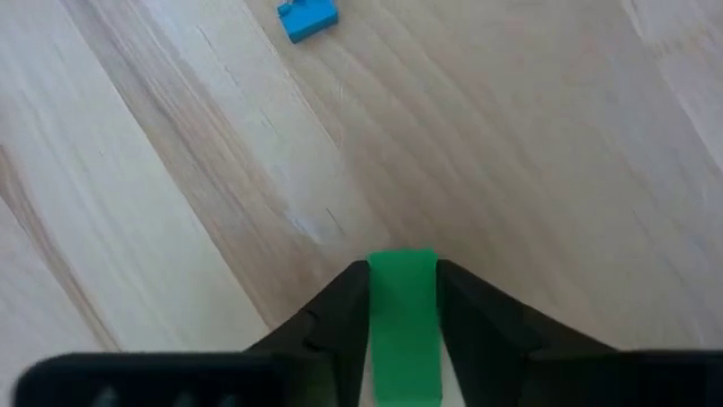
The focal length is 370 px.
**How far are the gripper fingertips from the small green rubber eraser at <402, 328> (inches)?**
The small green rubber eraser at <402, 328> is 0.8 in away.

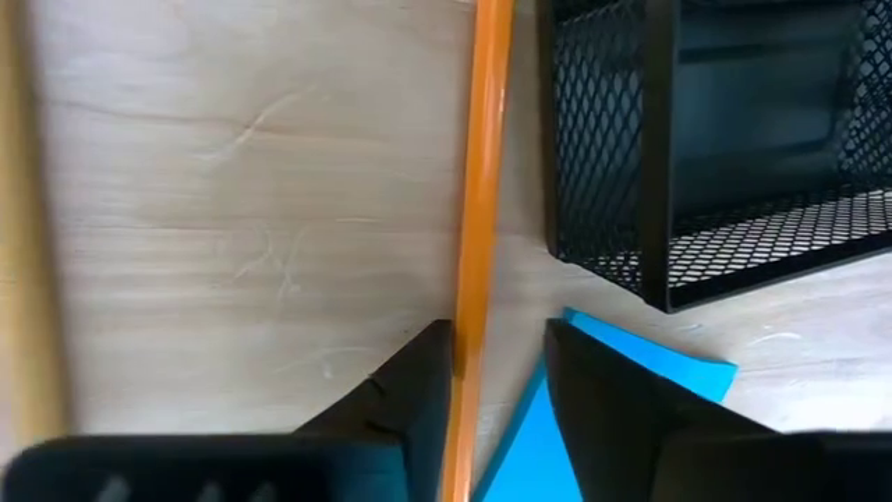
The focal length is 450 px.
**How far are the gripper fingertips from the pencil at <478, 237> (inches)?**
The pencil at <478, 237> is 1.1 in away.

